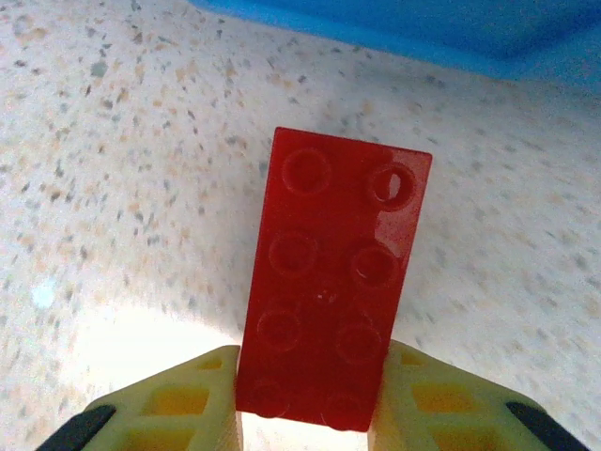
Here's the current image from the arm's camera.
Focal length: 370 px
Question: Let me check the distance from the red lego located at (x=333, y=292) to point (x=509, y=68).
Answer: roughly 5.9cm

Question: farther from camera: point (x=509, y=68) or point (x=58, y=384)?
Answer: My answer is point (x=58, y=384).

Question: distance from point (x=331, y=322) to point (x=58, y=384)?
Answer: Looks like 10.0cm.

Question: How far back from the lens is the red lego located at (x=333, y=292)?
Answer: That's 7.5cm.

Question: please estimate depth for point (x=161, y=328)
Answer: Estimated at 11.5cm.

